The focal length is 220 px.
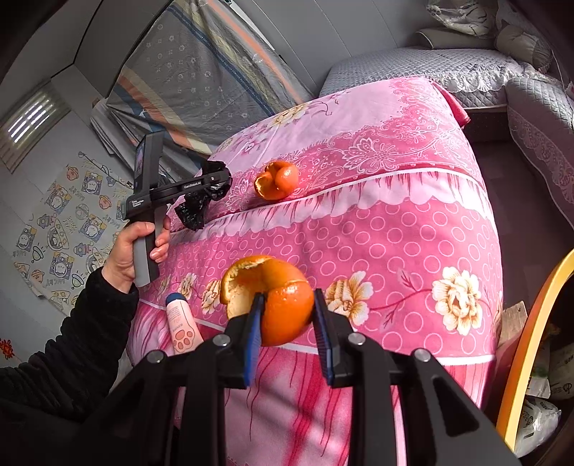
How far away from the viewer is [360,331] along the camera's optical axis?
0.144 metres

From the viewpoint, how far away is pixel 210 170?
345mm

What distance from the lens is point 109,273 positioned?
25.3 centimetres

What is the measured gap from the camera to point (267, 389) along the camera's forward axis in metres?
0.150

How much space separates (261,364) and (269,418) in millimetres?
49

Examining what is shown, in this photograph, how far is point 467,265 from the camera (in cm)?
12.9

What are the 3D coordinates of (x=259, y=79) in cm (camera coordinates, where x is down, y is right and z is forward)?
(-107.3, -17.6, 113.8)

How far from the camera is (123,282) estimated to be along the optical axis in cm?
26.9

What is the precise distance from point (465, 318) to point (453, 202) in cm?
10.7

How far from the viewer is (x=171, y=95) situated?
1.278 m

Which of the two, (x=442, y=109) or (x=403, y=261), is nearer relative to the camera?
(x=403, y=261)

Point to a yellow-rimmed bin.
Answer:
[531, 344]

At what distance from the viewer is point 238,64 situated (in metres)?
1.049

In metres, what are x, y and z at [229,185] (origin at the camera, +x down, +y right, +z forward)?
(-0.095, -0.092, 0.337)

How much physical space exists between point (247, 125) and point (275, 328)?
5.493 feet

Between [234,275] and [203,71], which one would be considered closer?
[234,275]

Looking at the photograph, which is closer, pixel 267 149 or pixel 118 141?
pixel 267 149

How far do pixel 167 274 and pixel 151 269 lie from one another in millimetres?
105
